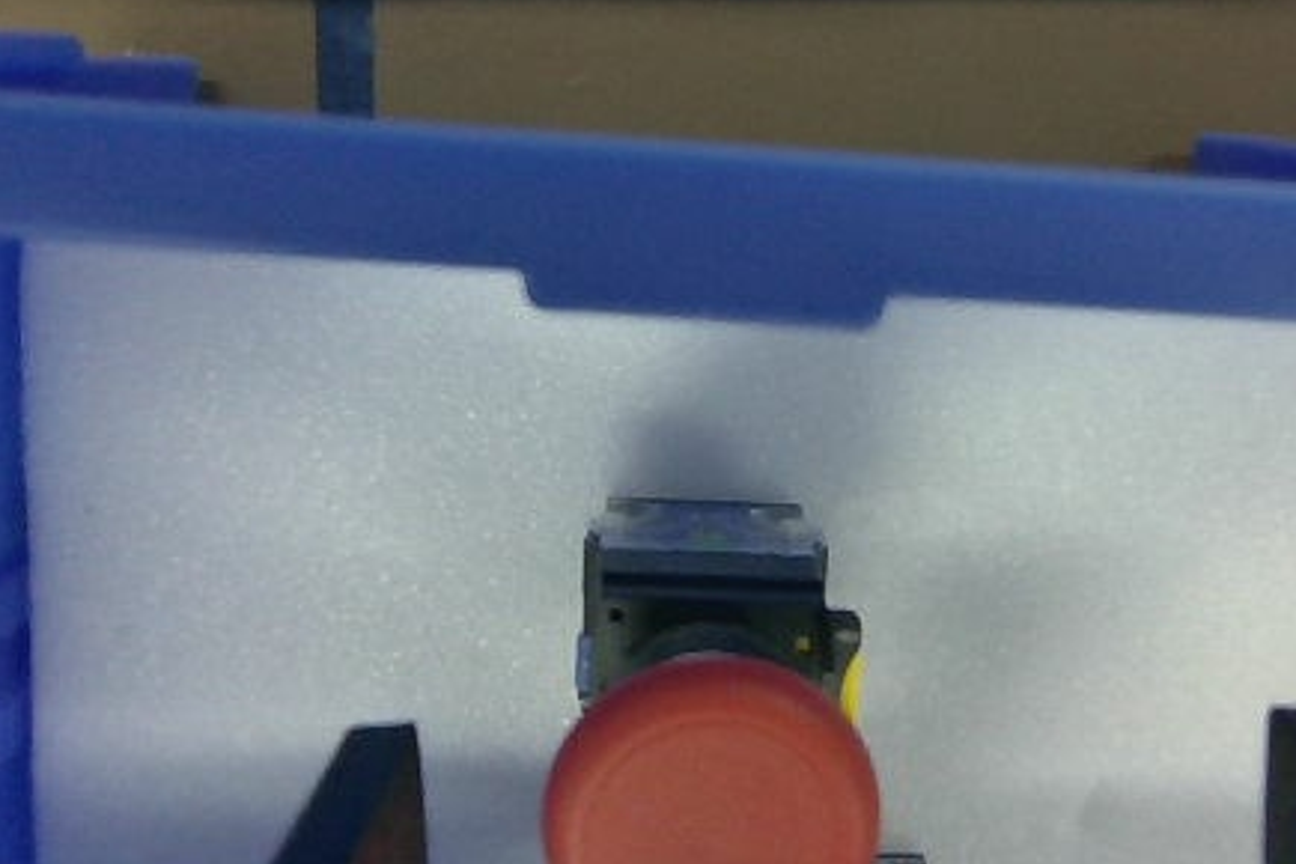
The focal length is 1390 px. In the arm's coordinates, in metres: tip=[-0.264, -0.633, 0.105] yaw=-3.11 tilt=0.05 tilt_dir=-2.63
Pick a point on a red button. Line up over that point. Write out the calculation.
Red button: at (710, 814)
Spot straight below the gripper: (825, 708)
Gap right in the image ~ -0.014 m
Gap up in the image ~ -0.013 m
Image right, in the arm's axes = (cos(yaw), sin(yaw)) = (cos(-3.11), sin(-3.11)) = (-1.000, -0.032)
Image up, in the arm's axes = (-sin(yaw), cos(yaw)) = (0.032, -1.000)
Move = gap right * image right + gap up * image up = -0.014 * (-1.000, -0.032) + (-0.013) * (0.032, -1.000) = (0.014, 0.013) m
Target = tip + move = (-0.264, -0.633) + (0.014, 0.013) = (-0.250, -0.620) m
Length of the move = sqrt(0.014**2 + 0.013**2) = 0.019 m
Lined up before moving (within 0.02 m)? 0.019 < 0.02, so yes
